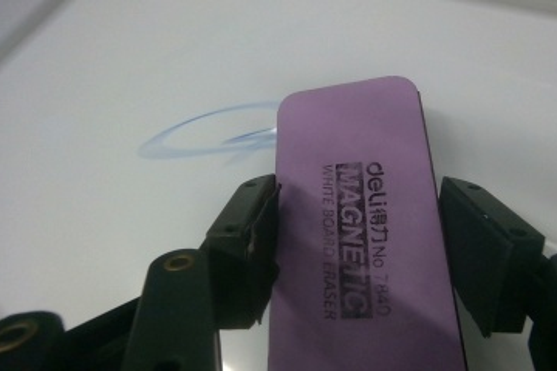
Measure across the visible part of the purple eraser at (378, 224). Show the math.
Real size ≈ 4.1 cm
Edges: (280, 224), (440, 224)
Size in the image = 440 - 280 = 160 px
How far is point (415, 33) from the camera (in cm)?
15.9
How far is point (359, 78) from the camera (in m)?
0.16
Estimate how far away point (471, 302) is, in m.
0.08
